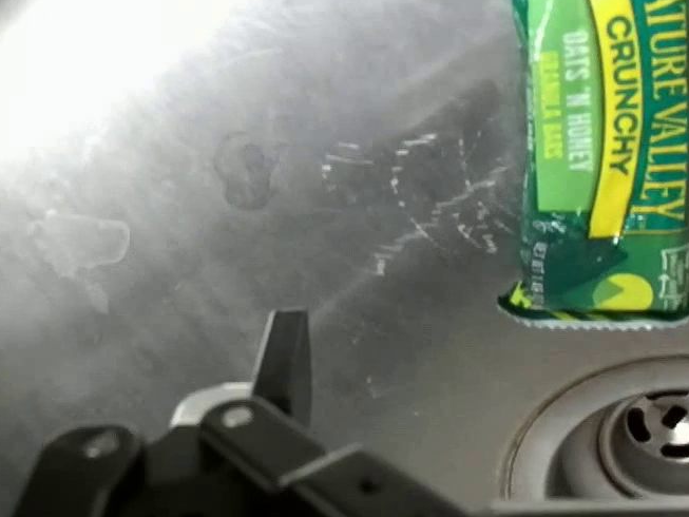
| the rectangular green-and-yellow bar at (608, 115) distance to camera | 17 centimeters. |
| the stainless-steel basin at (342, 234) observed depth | 23 centimeters. |
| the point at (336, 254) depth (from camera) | 23 centimeters. |
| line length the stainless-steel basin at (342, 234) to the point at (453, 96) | 5 centimeters. |
